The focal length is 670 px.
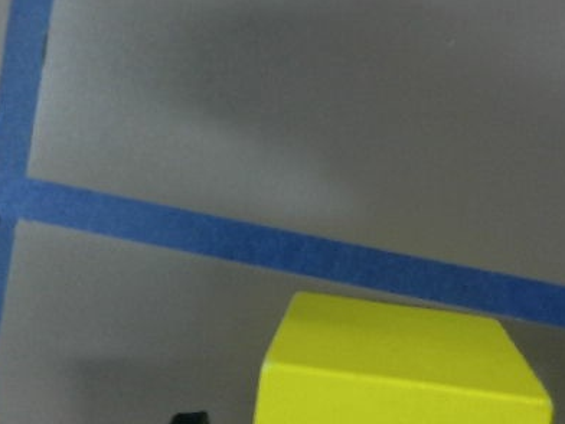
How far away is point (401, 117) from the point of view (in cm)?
15.6

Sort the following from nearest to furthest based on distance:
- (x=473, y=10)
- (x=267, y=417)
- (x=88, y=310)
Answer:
(x=267, y=417)
(x=473, y=10)
(x=88, y=310)

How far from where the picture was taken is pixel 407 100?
15.6cm

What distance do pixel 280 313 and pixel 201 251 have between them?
0.080 feet

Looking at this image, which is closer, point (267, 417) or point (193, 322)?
point (267, 417)

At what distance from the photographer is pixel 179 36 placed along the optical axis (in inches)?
6.34

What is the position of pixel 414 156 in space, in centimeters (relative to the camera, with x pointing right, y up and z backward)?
(3.1, 1.3, -15.7)

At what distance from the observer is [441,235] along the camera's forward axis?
15.8 cm

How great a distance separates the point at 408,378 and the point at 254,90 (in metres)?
0.080

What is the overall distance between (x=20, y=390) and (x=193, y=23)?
0.100 meters

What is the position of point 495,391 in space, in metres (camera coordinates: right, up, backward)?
(0.036, -0.030, -0.110)

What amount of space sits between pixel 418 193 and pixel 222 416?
0.241ft

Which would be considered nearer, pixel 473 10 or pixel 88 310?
pixel 473 10

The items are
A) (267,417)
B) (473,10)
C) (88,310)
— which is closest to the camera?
(267,417)

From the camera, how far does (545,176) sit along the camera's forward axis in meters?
0.153

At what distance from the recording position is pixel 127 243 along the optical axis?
0.552 feet

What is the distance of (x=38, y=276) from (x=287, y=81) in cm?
7.8

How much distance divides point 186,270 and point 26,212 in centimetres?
4.1

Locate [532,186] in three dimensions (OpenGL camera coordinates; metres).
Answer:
(0.060, 0.006, -0.154)

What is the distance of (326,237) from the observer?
0.532ft

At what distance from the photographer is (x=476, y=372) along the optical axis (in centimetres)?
11.9

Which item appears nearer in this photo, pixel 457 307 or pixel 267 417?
pixel 267 417

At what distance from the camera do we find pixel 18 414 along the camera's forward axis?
0.581 ft
